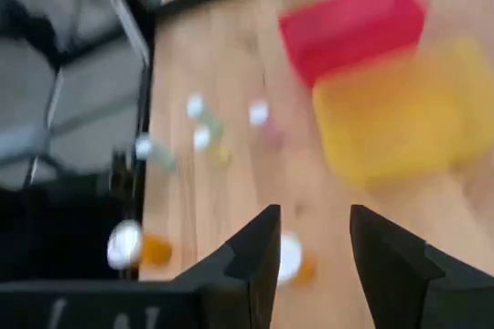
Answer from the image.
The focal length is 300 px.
### sideways offset the orange bottle @ (x=292, y=258) vs gripper
Left: 10 millimetres.

### In the approach direction, what's the distance between the fingertips and the orange bottle @ (x=292, y=258)?
130 millimetres.

### How much higher or lower than the tool line is the orange bottle @ (x=292, y=258), as seen by the wrist camera?
Down: 120 millimetres.

